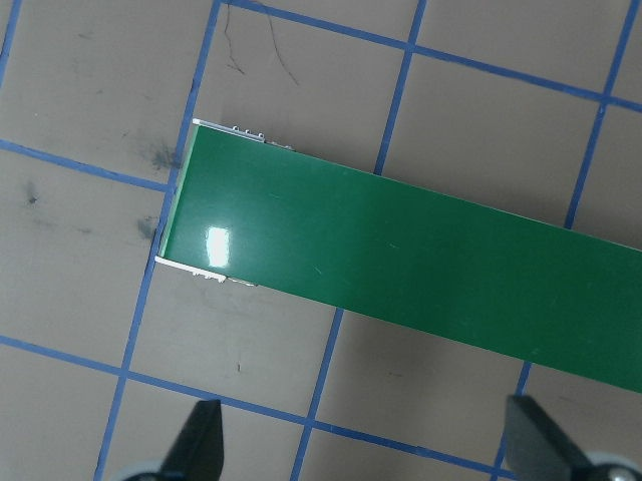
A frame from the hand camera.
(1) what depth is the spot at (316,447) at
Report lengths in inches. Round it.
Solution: 23in or so.
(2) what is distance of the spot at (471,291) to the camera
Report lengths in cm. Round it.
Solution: The spot at (471,291) sits about 50cm away.
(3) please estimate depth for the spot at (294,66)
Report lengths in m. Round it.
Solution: About 0.56m.
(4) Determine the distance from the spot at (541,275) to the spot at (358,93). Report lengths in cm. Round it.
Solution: 30cm
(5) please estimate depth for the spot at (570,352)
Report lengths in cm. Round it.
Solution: About 50cm from the camera.
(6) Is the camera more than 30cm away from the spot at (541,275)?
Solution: yes
